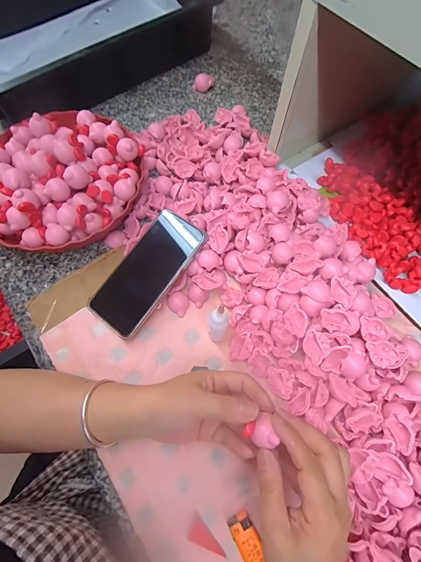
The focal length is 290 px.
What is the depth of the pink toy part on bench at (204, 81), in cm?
55.1
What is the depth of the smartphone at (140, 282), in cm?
37.5
